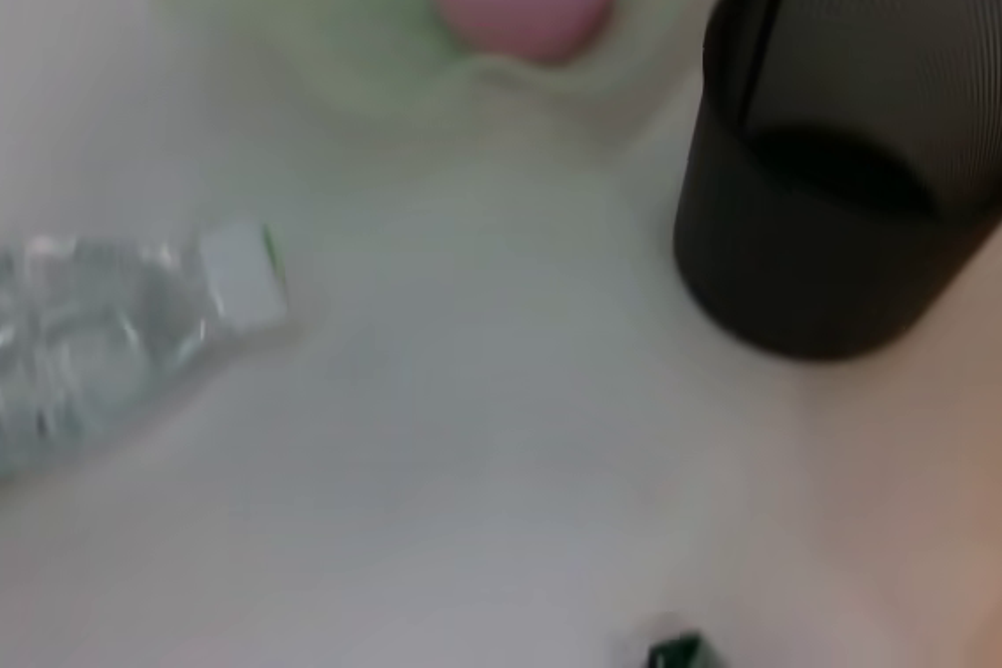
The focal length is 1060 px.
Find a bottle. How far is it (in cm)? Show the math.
Pixel: (25, 351)
Edge pixels: (37, 238), (103, 433)
Span in the image = √((103 − 37)² + (433 − 238)²) = 206 px
Real span ≈ 6.0 cm
Depth = focal length × real span ÷ span in the image = 1060 × 6.0 ÷ 206 = 30.9 cm
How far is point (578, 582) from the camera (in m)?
0.295
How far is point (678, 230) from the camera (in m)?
0.318
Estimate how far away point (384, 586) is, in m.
0.299
